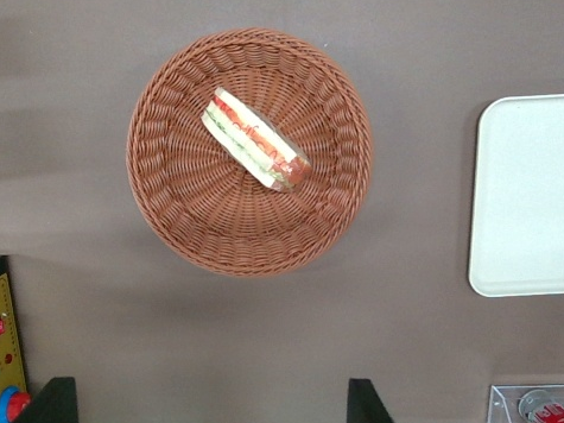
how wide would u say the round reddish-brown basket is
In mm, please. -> About 291 mm.
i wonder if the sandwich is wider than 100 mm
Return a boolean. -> False
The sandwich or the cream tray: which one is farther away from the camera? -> The cream tray.
